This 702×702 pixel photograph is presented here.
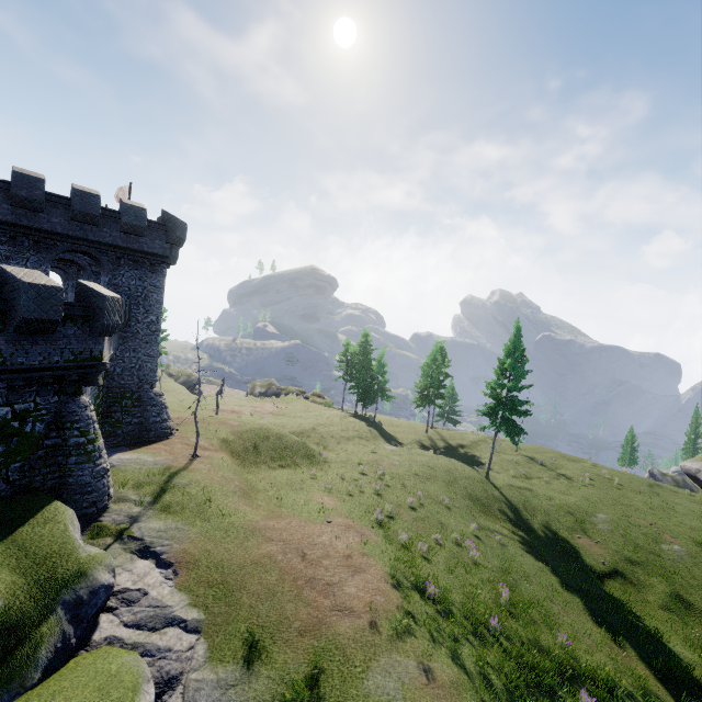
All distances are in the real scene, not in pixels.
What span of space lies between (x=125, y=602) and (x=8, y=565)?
3.71 m

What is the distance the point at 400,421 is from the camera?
56594mm

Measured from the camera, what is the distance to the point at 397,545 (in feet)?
61.5

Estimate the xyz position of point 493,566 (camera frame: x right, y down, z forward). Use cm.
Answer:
(817, 1240, 2019)

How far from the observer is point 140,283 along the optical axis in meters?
24.2

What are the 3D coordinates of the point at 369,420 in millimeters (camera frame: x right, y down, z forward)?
(2351, 9048, 45594)

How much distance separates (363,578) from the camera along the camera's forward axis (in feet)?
46.0

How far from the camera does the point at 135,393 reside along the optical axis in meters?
24.6

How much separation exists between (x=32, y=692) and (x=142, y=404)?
697 inches

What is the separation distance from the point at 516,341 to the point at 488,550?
59.7 ft

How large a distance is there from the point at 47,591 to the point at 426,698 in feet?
37.6

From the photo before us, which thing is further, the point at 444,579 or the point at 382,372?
the point at 382,372

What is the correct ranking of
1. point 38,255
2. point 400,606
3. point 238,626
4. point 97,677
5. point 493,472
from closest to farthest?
1. point 97,677
2. point 238,626
3. point 400,606
4. point 38,255
5. point 493,472

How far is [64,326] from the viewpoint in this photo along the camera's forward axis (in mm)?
14156

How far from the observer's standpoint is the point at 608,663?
16156mm

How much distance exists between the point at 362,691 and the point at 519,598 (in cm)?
1259

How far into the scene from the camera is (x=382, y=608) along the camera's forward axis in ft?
41.3

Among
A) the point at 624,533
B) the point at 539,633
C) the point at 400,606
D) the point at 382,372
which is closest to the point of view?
the point at 400,606

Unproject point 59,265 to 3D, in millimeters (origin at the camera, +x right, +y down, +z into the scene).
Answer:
(-30050, -8772, 36219)

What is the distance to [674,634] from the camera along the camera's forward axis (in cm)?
2020

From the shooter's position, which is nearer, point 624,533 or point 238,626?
point 238,626

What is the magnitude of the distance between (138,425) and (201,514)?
10.9 meters
